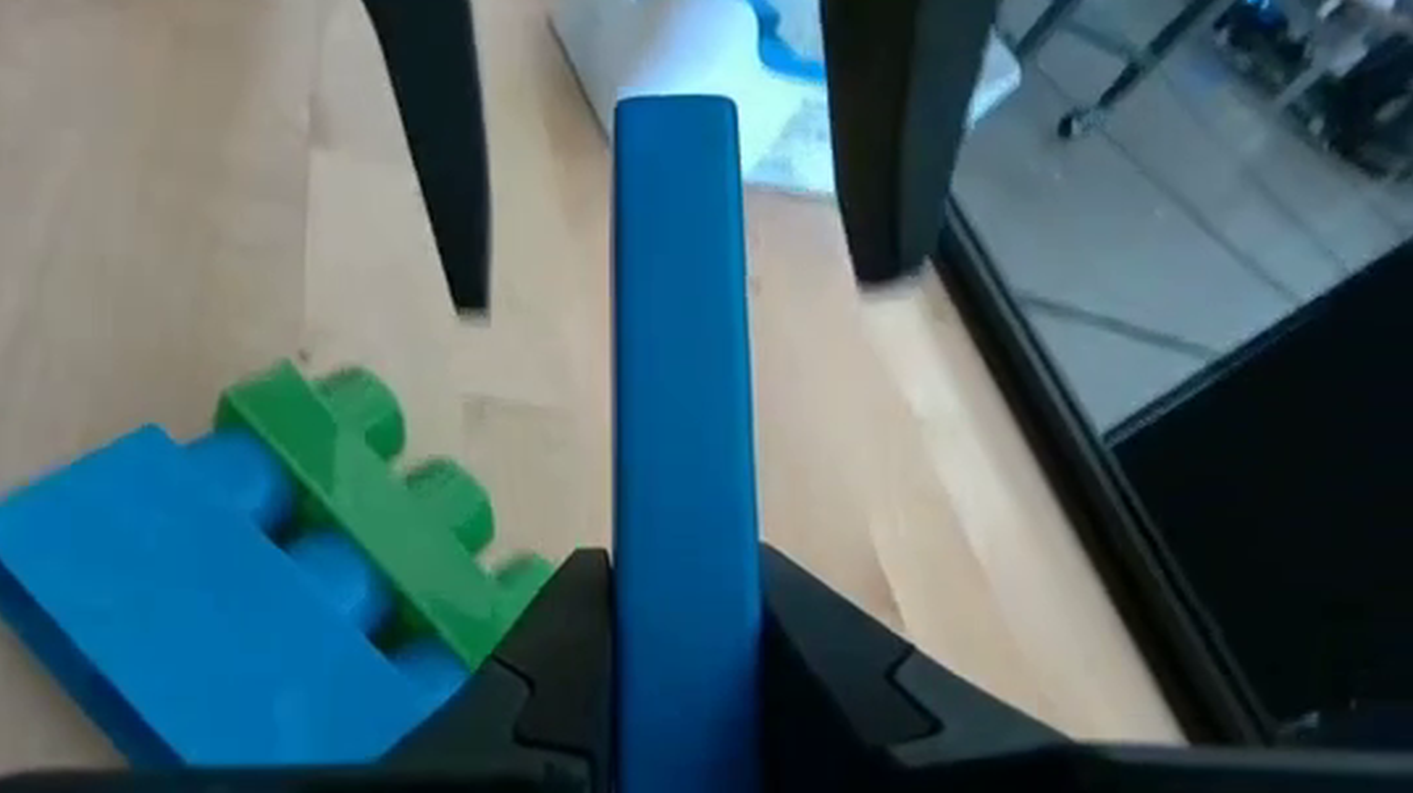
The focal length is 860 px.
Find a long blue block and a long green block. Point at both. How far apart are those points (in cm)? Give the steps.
Long blue block: pixel (689, 560), depth ~ 8.6 cm
Long green block: pixel (413, 521), depth ~ 18.3 cm
Offset in the image plane ~ 4.7 cm
Depth offset = 18.3 - 8.6 = 9.7 cm
Total distance = sqrt(offset in the image plane**2 + depth offset**2) = sqrt(4.7**2 + 9.7**2) = 10.8 cm
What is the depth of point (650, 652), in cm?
8.4
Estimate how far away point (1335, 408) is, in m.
1.101
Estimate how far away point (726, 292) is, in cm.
9.3
